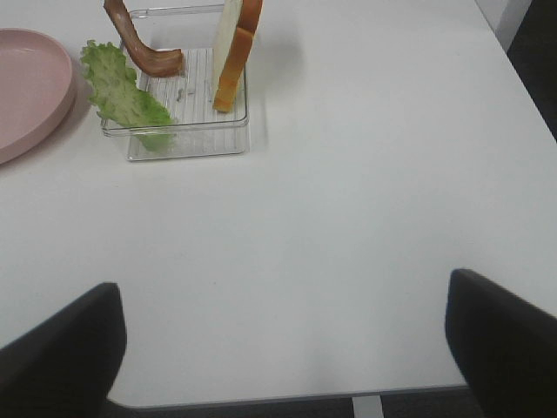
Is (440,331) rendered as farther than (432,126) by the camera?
No

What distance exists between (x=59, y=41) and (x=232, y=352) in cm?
43.8

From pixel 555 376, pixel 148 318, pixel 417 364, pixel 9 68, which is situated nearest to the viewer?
pixel 555 376

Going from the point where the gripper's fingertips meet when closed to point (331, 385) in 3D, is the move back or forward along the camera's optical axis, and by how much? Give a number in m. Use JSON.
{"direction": "forward", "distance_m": 0.180}

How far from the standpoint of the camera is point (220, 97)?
43.9cm

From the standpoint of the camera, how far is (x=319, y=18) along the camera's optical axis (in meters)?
0.55

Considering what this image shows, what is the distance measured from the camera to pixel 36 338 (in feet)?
0.29

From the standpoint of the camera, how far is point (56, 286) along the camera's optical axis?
34.9cm

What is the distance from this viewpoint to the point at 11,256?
367 mm

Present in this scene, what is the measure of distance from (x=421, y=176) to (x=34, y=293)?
342mm

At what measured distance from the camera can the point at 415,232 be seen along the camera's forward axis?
0.37 metres

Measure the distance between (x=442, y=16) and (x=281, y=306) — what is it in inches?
16.44

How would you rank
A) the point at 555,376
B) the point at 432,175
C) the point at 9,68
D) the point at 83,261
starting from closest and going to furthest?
the point at 555,376
the point at 83,261
the point at 432,175
the point at 9,68

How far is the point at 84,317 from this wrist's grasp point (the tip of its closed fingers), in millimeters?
49

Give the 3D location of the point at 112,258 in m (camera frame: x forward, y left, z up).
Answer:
(0.362, 0.137, -0.054)

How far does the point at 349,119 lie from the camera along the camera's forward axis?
1.460 ft

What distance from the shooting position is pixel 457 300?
113 mm

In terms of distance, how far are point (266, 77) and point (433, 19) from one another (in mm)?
225

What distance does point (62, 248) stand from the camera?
36.9cm

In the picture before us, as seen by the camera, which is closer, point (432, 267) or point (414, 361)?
point (414, 361)

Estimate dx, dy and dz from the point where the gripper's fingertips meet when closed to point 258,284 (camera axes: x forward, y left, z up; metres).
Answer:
(0.224, 0.017, -0.041)

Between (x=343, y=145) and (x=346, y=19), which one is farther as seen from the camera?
(x=346, y=19)

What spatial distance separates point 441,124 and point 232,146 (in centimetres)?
20.9

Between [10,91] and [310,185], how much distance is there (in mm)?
344

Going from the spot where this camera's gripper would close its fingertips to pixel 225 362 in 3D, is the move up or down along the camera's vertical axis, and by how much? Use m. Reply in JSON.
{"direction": "down", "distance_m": 0.089}

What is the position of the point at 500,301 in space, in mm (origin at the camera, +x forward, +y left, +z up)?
(97, -49, -24)

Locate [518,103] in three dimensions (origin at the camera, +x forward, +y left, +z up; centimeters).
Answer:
(45.1, -24.6, 9.2)
